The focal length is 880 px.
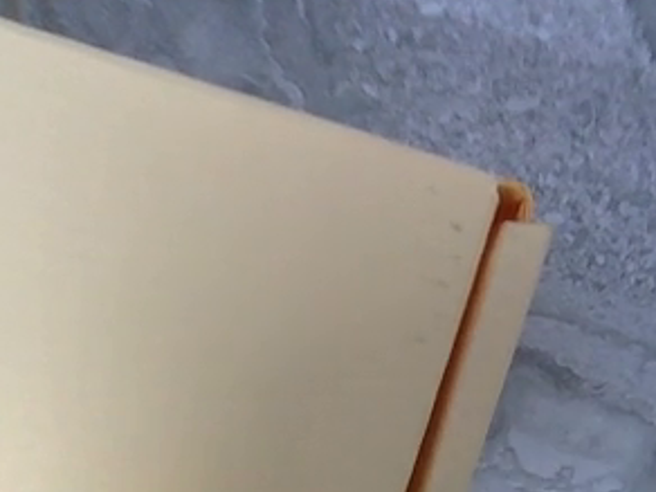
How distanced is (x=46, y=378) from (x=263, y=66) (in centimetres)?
6.7

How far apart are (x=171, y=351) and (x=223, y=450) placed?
0.56 inches

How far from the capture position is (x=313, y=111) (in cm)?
15.5

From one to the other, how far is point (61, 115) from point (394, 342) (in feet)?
0.169

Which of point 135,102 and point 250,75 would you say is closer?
point 135,102

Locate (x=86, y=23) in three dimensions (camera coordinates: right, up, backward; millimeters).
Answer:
(-42, 39, -161)

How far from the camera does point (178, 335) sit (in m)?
0.114

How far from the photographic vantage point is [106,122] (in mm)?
117

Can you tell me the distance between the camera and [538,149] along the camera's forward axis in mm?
149

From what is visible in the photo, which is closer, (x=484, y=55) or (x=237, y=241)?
(x=237, y=241)

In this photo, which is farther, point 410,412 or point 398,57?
point 398,57

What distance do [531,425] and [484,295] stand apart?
0.045 m

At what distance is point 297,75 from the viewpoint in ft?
0.510

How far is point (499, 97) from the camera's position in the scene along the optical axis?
151 mm

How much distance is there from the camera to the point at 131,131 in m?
0.116

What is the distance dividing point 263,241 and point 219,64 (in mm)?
56

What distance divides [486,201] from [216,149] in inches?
1.36

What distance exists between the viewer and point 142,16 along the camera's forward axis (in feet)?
0.524

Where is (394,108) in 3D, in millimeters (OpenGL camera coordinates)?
(12, 24, -153)

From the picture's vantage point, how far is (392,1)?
0.154 meters

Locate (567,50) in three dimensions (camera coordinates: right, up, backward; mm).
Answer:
(42, 34, -150)
